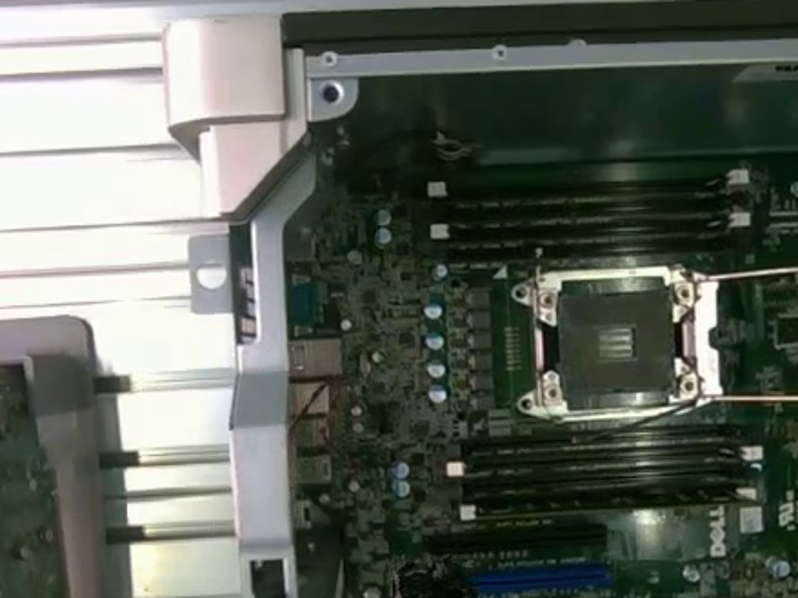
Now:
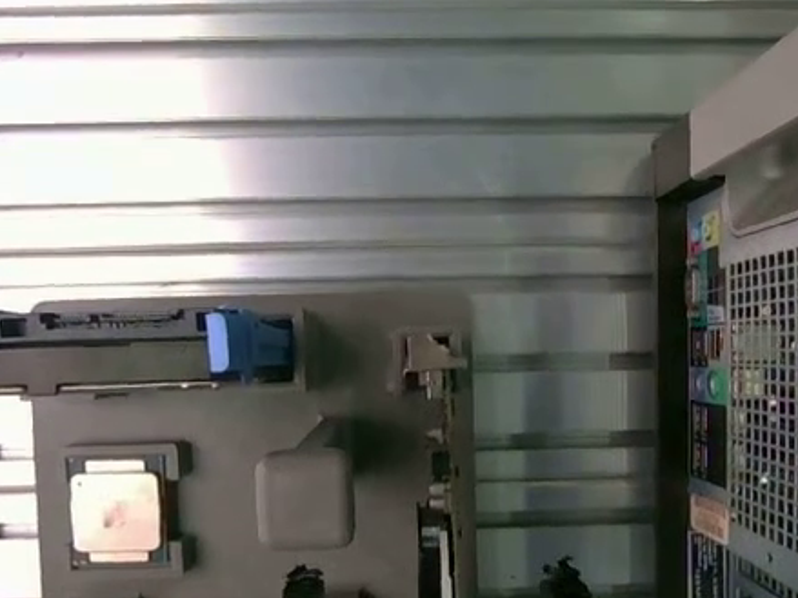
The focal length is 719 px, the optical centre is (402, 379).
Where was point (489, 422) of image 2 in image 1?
[117, 441]
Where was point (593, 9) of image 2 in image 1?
hidden
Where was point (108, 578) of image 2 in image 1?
out of view
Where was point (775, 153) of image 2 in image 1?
hidden
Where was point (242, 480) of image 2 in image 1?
out of view
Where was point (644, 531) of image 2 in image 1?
hidden
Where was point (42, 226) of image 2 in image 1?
out of view
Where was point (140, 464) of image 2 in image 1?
out of view
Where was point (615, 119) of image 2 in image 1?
hidden
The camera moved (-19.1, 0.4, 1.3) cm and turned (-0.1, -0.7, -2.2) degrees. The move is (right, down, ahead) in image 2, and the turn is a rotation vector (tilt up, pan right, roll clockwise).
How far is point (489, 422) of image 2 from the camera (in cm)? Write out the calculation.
Same point in image 1: (117, 441)
Lens distortion: small
With the camera's turn undone = (117, 441) rotated by (0.1, 0.7, 2.2) degrees = (125, 429)
Disparity in x = 125 − 489 = -364 px
Pixels from centre = 125 − 402 = -277 px
Depth = (focal length × move right − pixels from centre × move ahead) ÷ disparity = (719 × (-19.1) − (-277) × 1.3) ÷ (-364) = (-13732.9 − (-360.1)) ÷ (-364) = -13372.8 ÷ (-364) = 36.7 cm
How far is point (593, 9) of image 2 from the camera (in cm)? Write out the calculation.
Same point in image 1: hidden, so can't triangulate
Depth by eye ≈ 35.5 cm
